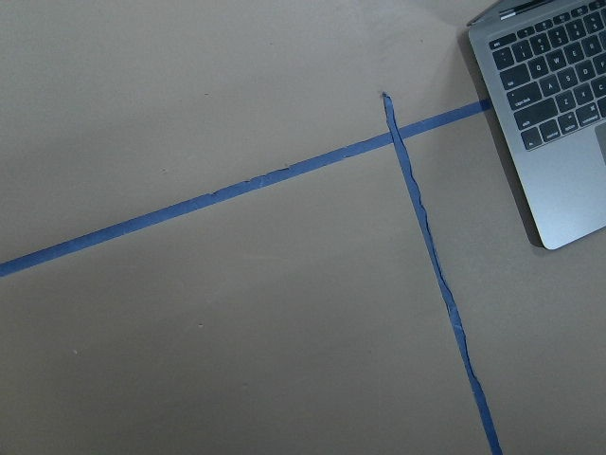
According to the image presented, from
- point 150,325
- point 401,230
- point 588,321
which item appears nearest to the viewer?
point 150,325

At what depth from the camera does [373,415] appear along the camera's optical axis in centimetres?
39.2

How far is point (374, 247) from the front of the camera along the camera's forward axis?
385mm

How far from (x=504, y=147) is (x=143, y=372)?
369 mm

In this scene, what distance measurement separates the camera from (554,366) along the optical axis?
41.2 cm

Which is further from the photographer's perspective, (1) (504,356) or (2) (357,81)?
(1) (504,356)

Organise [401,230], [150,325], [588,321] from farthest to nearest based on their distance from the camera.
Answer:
[588,321] > [401,230] > [150,325]

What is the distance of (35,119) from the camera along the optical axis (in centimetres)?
34.6

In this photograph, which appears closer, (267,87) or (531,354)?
(267,87)

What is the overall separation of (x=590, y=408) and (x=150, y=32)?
520 mm

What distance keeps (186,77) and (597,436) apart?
0.503 meters

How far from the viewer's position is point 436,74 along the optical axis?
0.385 metres

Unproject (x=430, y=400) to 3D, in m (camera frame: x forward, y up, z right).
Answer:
(0.398, -0.154, 0.115)

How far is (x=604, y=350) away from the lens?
418mm

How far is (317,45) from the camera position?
37.1 cm

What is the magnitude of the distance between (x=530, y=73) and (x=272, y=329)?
12.59 inches

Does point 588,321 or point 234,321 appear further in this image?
point 588,321

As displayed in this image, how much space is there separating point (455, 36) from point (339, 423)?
0.355 metres

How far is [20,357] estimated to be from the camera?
352 mm

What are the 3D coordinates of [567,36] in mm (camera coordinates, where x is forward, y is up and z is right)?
(393, 173, 237)

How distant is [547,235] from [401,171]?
0.485ft

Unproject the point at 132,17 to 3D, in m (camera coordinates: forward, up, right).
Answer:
(0.352, 0.170, -0.137)

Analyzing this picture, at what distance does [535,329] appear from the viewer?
408 millimetres
